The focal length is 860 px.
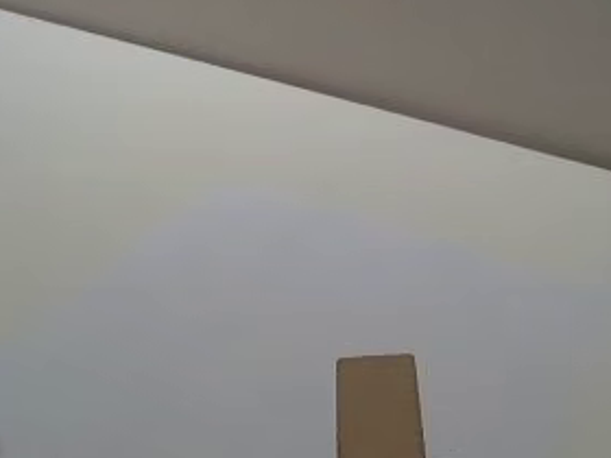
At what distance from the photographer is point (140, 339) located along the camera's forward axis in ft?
1.159

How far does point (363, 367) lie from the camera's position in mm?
183

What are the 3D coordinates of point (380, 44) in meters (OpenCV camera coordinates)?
(0.047, -0.114, 0.536)

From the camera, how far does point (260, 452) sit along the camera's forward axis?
0.993ft

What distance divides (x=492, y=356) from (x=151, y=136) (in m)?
0.252

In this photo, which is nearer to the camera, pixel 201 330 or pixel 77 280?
pixel 201 330

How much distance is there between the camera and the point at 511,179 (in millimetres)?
475

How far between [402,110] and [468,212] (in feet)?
0.410

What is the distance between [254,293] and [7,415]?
0.383 feet

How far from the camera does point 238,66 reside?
23.57 inches

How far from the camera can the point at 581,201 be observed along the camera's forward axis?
0.457 m

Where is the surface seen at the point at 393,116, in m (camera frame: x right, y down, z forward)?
(0.055, -0.069, 0.535)

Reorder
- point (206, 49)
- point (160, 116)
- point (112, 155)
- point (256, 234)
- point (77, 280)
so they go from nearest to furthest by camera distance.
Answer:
point (77, 280) < point (256, 234) < point (112, 155) < point (160, 116) < point (206, 49)

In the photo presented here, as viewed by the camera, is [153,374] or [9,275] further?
[9,275]

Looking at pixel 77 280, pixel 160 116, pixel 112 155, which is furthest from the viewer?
pixel 160 116

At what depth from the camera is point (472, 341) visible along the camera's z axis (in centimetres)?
36.0

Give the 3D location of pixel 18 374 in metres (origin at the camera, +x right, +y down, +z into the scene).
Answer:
(-0.109, 0.056, 0.333)

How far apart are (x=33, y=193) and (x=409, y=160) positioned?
20.3 cm

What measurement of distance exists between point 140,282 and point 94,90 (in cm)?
21.6

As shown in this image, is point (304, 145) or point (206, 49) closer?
point (304, 145)

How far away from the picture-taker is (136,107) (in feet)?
1.772

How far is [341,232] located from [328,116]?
0.418 ft

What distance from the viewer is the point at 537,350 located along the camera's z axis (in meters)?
0.356
